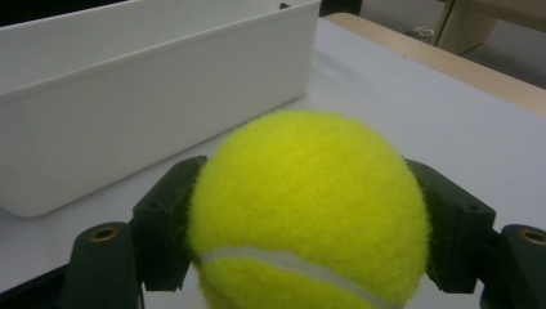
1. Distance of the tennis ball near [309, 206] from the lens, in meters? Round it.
0.05 m
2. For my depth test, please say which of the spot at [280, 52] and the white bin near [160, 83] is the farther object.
the spot at [280, 52]
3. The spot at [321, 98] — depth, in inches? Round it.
11 in
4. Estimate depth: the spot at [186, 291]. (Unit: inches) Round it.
6 in
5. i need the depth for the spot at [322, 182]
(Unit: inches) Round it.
2 in
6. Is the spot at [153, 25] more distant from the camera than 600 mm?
no
